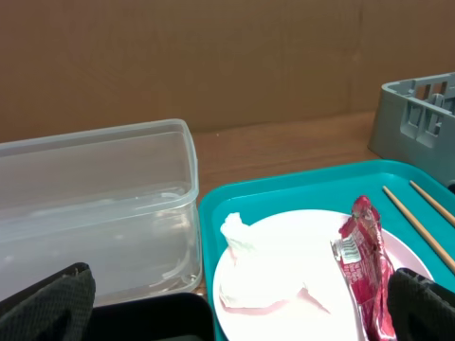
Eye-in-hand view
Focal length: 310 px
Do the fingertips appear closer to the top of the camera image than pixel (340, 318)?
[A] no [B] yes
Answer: B
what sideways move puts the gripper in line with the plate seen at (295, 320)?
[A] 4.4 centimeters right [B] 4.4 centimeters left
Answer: A
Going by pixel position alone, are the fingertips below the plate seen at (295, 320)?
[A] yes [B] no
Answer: B
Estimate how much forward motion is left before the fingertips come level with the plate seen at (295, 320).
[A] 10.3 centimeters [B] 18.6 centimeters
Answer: A
